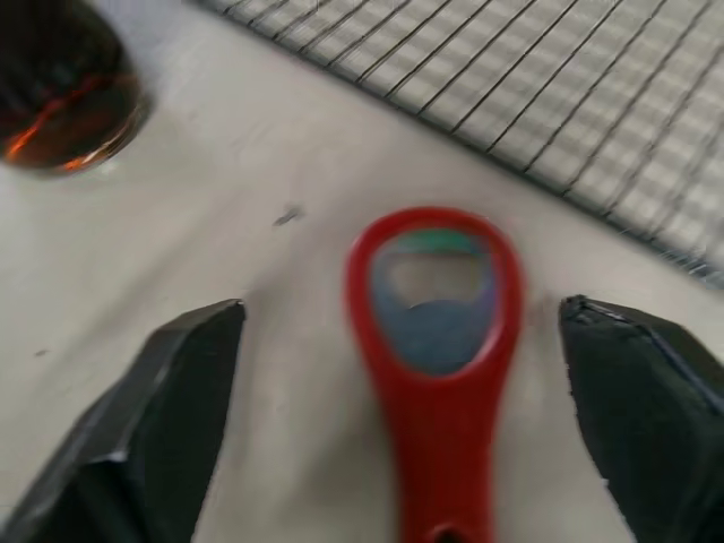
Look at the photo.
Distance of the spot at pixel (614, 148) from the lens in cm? In this image, the depth of the spot at pixel (614, 148) is roughly 13.5 centimetres.
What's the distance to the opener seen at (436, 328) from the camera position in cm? The distance between the lens and the opener seen at (436, 328) is 10.7 centimetres.
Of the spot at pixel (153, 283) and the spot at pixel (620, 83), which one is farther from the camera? From the camera's viewpoint, the farther of the spot at pixel (620, 83) and the spot at pixel (153, 283) is the spot at pixel (620, 83).
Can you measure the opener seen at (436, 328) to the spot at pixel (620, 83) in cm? The opener seen at (436, 328) and the spot at pixel (620, 83) sit about 11.0 centimetres from each other.
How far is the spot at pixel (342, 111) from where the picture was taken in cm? Judging by eye, the spot at pixel (342, 111) is 14.0 centimetres from the camera.
